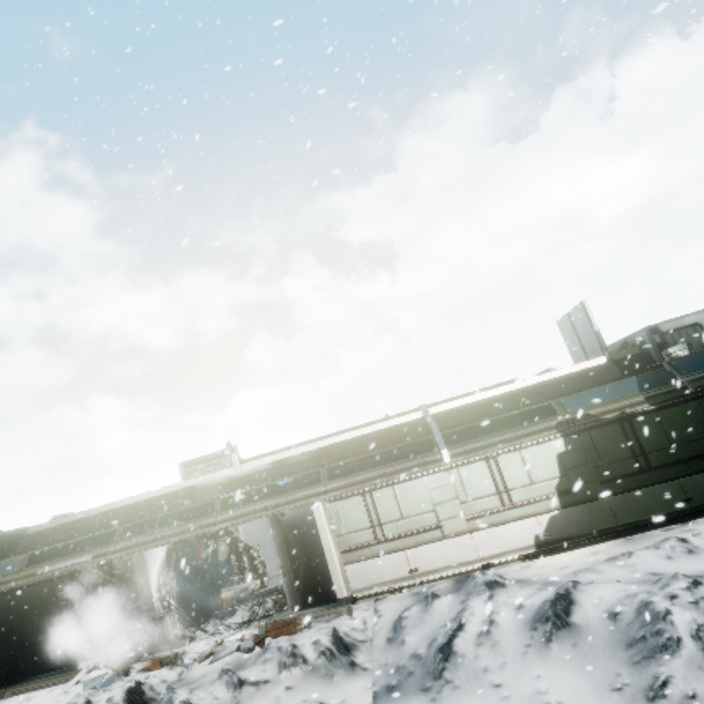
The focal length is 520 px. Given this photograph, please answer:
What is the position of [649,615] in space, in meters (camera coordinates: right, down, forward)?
(5.04, 4.57, 9.75)

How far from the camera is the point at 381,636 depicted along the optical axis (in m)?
12.7

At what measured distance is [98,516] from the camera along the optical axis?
18561mm

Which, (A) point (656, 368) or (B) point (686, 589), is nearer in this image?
(B) point (686, 589)

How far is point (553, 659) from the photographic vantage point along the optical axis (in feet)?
32.4

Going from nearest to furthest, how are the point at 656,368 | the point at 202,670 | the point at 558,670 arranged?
the point at 558,670, the point at 202,670, the point at 656,368

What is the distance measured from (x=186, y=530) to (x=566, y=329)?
17713 mm

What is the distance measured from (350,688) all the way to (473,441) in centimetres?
747

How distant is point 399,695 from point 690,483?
369 inches

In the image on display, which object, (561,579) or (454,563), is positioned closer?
(561,579)

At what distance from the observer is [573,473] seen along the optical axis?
1483cm

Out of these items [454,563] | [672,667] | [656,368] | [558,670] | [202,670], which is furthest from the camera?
[656,368]

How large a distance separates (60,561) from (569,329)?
21609 millimetres

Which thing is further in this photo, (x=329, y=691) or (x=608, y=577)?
(x=608, y=577)

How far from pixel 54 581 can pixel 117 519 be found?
9.54ft

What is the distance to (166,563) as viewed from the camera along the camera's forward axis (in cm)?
1566

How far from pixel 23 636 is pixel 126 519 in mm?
4466

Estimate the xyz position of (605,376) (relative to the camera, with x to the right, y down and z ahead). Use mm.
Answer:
(7799, 792, 17448)

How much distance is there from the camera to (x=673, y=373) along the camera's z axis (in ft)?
49.4

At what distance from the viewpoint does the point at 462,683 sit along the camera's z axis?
9.86 m

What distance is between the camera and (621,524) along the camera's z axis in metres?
14.5

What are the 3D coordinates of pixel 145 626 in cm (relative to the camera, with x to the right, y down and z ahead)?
(-620, 820, 1493)

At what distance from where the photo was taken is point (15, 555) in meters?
17.9
